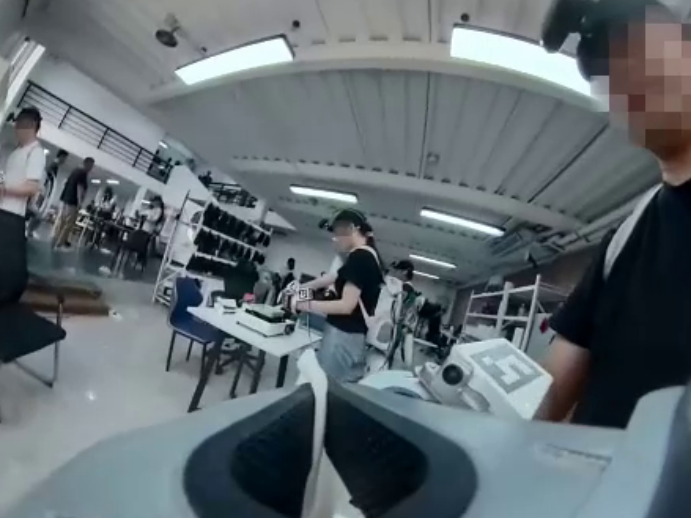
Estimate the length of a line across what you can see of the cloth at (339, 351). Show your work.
Actual size ~ 25.2 cm
Opposite edges: (320, 345), (364, 359)
Size in the image = sqrt((364 - 320)**2 + (359 - 345)**2) = 46 px
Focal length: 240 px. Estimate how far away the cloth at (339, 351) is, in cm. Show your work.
Depth = focal length * actual size / size in the image = 240 * 25.2 / 46 = 131.5 cm
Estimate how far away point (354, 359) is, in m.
1.240
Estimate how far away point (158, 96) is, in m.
2.194
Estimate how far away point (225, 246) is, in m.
3.979
